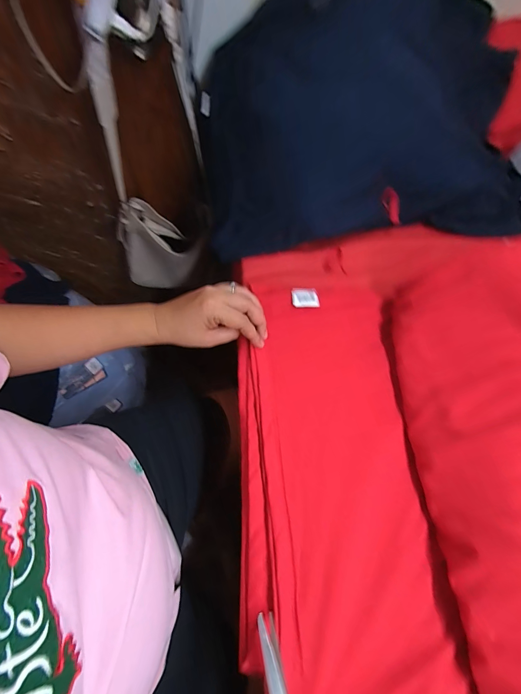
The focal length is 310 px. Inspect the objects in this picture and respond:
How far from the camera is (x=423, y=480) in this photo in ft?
1.131

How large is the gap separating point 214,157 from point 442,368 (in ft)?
1.681

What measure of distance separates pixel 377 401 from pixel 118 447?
14.60 inches

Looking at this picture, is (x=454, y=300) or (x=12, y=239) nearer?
(x=454, y=300)

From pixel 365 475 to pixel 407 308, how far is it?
212mm

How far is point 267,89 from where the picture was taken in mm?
503

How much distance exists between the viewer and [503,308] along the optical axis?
0.354 m

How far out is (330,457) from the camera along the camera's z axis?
37.1 cm

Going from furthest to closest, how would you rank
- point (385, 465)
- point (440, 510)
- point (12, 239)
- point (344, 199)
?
1. point (12, 239)
2. point (344, 199)
3. point (385, 465)
4. point (440, 510)

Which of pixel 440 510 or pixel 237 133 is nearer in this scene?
pixel 440 510

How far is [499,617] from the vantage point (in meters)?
0.265

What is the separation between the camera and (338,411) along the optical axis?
399 mm

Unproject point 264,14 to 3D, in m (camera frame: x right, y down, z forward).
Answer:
(0.002, -0.514, 0.549)

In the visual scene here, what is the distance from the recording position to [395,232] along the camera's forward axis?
51.8 cm

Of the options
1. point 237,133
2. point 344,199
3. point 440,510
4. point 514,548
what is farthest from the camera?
point 237,133

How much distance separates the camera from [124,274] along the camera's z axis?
0.918 metres

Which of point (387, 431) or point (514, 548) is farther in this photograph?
point (387, 431)

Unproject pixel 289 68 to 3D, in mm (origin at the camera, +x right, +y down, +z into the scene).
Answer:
(37, -388, 491)

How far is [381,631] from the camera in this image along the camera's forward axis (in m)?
0.293

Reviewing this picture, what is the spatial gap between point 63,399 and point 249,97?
743 mm

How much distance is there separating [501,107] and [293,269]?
43.2cm

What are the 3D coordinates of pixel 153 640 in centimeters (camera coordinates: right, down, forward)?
(-10.4, 28.8, 25.7)

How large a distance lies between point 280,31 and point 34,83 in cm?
39.5
